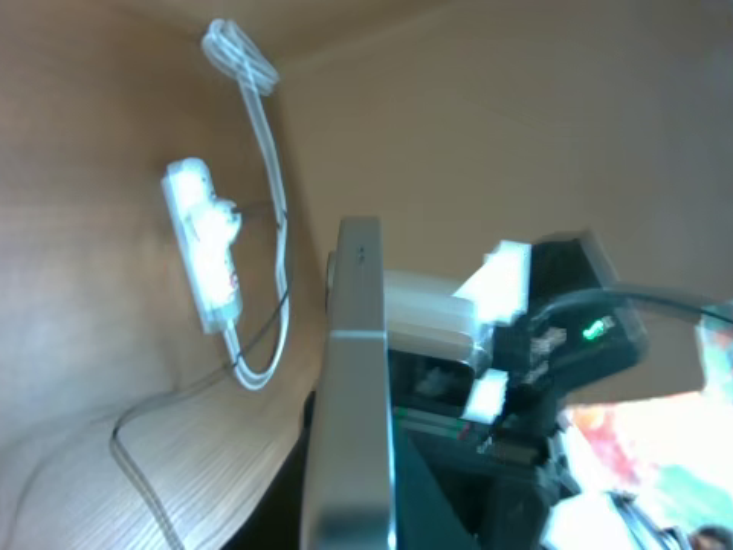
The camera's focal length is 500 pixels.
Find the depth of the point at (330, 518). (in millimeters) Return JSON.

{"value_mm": 61}

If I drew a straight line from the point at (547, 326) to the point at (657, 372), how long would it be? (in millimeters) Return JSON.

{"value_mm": 819}

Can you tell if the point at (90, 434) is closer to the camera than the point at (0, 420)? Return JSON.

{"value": false}

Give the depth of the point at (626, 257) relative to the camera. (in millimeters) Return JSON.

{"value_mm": 870}

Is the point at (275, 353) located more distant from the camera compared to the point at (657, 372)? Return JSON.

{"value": false}

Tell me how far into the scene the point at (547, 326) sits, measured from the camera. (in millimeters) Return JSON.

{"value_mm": 229}

